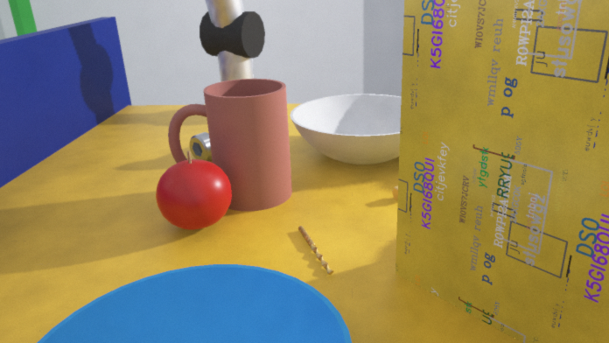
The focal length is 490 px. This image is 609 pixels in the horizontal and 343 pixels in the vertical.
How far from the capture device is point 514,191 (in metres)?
0.253

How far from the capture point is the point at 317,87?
9.595ft

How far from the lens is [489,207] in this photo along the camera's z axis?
0.268m

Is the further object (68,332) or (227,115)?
(227,115)

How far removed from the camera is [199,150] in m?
0.564

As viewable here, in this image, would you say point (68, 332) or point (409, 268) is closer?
point (68, 332)

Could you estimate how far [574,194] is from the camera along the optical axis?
22.8cm

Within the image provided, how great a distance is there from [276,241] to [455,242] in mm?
152

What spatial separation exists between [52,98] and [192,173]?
1.020ft

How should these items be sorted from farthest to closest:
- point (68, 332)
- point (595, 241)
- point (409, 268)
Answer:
point (409, 268)
point (68, 332)
point (595, 241)

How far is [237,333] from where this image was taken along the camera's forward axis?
28.4cm

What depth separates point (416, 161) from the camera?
30.0cm

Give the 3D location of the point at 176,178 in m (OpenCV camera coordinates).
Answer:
(-0.100, 0.006, 0.391)

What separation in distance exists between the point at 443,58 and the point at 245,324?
186 mm

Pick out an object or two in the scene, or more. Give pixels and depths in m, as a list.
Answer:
- mug (245, 139): 0.418 m
- bowl (352, 122): 0.615 m

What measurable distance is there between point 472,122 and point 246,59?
0.470 meters

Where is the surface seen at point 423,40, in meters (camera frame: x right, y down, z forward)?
(0.066, -0.073, 0.271)

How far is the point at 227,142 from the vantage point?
42.2 centimetres
